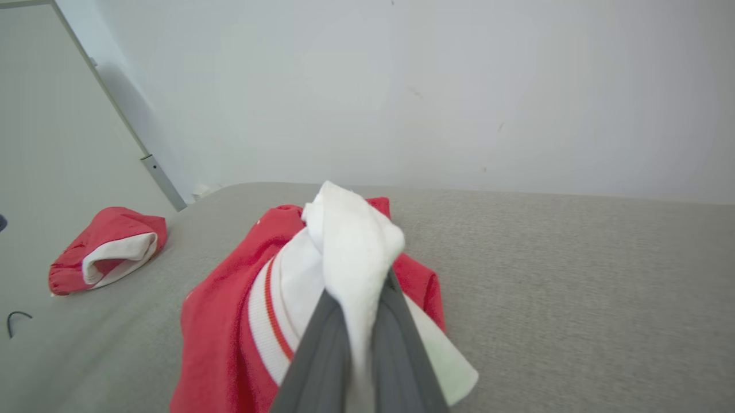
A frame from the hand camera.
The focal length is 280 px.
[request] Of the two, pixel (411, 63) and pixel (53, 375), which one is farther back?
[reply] Pixel (411, 63).
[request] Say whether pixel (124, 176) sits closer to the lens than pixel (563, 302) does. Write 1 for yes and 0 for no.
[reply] 0
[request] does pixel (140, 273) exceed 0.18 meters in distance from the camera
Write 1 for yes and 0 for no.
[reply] 1
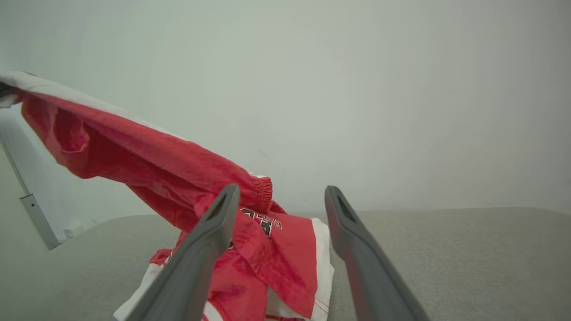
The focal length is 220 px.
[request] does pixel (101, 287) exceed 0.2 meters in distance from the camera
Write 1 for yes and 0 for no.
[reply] 1
